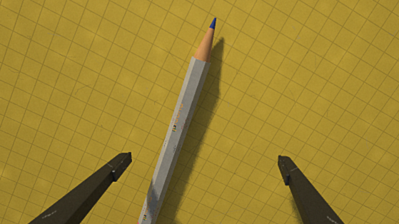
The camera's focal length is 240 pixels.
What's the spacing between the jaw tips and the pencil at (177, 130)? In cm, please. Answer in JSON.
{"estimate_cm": 2}

